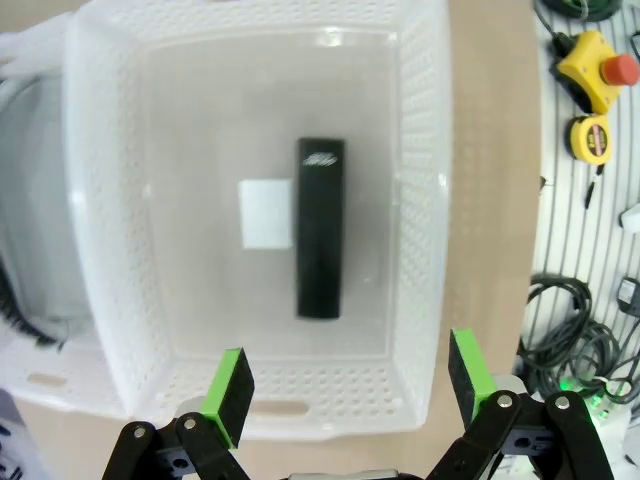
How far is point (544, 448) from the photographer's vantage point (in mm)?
84

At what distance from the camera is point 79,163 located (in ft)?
0.584

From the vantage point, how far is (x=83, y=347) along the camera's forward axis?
29.5 cm

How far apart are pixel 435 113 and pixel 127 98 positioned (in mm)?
202

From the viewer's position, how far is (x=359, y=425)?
22.9cm

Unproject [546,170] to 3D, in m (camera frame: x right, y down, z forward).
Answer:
(0.276, -0.093, 0.380)

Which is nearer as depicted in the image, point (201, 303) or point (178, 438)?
point (178, 438)

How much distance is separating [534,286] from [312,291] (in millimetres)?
357

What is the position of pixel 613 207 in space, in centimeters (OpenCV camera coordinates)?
(41.4, -5.5, 39.5)

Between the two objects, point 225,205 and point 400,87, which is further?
point 225,205

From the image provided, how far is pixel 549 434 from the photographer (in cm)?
8.2

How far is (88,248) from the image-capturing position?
0.191 m

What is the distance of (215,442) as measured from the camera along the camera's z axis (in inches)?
3.63

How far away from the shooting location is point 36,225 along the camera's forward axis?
20.7 centimetres

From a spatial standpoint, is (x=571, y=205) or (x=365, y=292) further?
(x=571, y=205)

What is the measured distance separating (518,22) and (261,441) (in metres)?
0.442

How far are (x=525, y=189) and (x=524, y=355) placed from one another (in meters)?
0.286

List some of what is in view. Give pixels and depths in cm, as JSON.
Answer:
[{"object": "white label", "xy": [265, 214], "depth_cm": 25.8}, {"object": "tape measure", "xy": [590, 135], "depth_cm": 33.0}, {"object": "yellow stop button", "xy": [592, 62], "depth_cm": 29.3}, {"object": "grey pouch", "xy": [30, 200], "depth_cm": 20.1}, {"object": "small black stapler", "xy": [320, 228], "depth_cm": 21.5}]
